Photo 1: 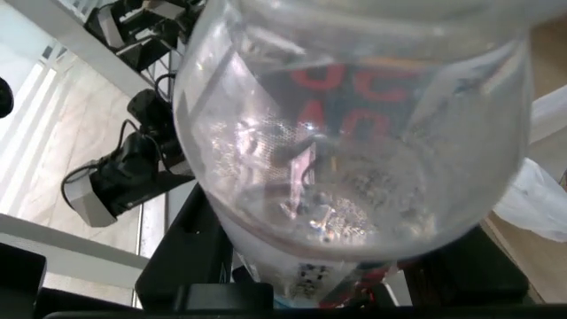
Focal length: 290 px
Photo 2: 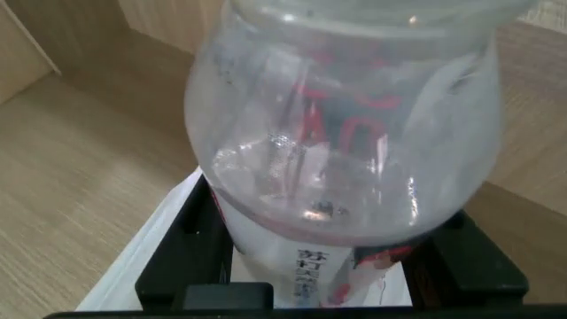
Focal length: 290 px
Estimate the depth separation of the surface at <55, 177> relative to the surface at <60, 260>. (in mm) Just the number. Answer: 47
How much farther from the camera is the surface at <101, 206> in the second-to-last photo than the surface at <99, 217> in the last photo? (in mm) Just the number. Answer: 267
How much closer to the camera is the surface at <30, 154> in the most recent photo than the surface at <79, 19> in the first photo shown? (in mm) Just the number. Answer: 1446
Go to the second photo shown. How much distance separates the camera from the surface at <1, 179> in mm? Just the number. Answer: 310
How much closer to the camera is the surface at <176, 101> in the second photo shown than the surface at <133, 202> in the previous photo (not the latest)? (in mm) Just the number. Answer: 189
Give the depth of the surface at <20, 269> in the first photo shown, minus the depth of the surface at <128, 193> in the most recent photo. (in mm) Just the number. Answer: -122
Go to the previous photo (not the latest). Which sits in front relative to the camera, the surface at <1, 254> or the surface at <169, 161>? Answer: surface at <1, 254>
